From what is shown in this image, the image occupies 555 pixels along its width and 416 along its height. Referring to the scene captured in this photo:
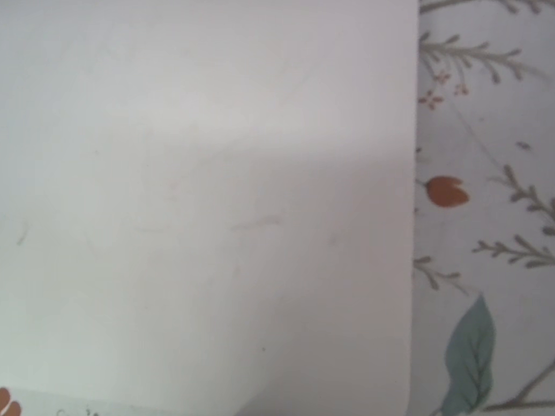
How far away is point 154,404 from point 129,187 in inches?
2.11

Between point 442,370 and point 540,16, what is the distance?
0.275 ft

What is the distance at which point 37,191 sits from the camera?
93 millimetres

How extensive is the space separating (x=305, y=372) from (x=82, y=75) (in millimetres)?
91

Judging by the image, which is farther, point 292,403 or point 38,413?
point 38,413

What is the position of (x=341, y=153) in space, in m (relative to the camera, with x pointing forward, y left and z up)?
(0.089, -0.015, 0.012)

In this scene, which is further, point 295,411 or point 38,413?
point 38,413

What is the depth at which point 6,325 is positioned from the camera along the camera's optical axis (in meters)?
0.096

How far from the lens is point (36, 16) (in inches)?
3.83

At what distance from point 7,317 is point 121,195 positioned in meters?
0.048

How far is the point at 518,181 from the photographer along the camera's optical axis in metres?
0.091

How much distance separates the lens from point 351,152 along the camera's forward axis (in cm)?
8.9

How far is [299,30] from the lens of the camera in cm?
9.1

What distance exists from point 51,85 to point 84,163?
2.2cm

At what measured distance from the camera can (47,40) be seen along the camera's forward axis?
0.315 ft

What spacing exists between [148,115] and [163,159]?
0.036 ft

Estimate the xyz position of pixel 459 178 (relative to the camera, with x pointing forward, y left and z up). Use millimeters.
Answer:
(93, -45, 7)

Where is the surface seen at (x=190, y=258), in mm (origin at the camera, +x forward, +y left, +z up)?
(89, 22, -12)

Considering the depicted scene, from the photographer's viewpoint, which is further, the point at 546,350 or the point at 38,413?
the point at 38,413

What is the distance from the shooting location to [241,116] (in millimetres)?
89

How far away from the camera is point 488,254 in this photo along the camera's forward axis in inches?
3.56
